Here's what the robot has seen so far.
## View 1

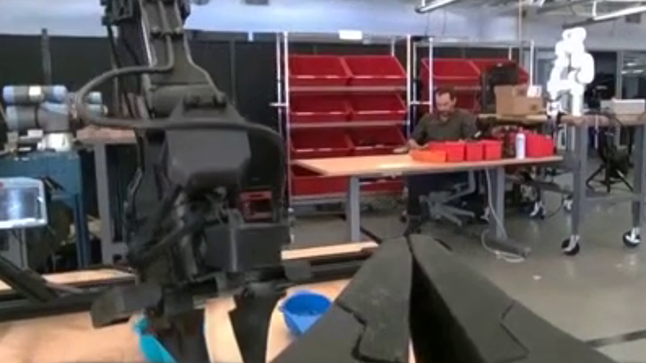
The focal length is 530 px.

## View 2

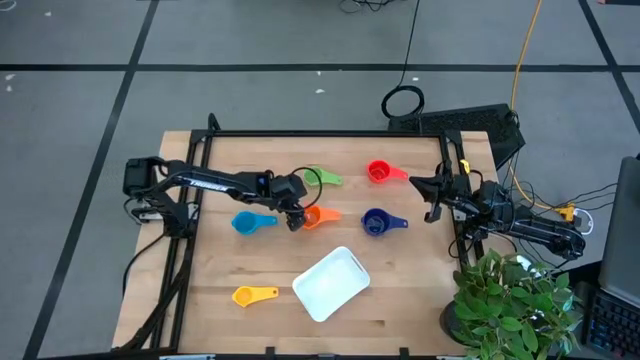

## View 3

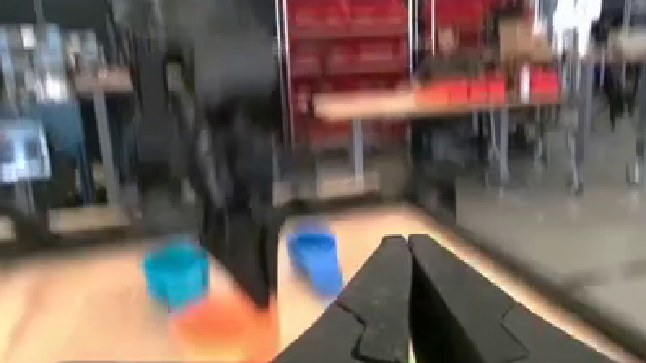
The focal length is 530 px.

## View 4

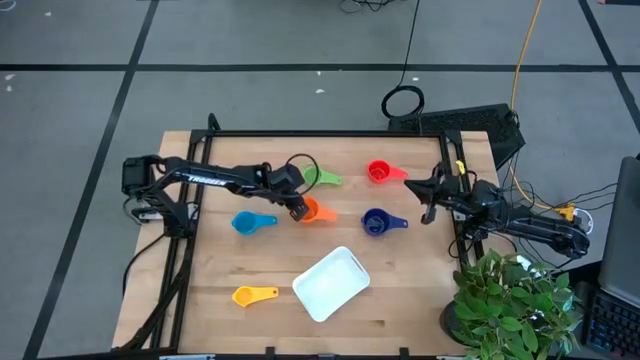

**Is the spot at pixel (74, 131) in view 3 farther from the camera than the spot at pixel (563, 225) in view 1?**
no

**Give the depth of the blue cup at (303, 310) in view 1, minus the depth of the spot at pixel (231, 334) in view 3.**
0.7 feet

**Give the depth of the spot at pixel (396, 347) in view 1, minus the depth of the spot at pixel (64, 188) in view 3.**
-9.0 feet

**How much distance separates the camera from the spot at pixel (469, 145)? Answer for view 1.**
11.2 feet

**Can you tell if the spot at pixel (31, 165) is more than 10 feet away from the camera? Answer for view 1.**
no

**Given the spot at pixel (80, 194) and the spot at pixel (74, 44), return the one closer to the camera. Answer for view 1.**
the spot at pixel (80, 194)

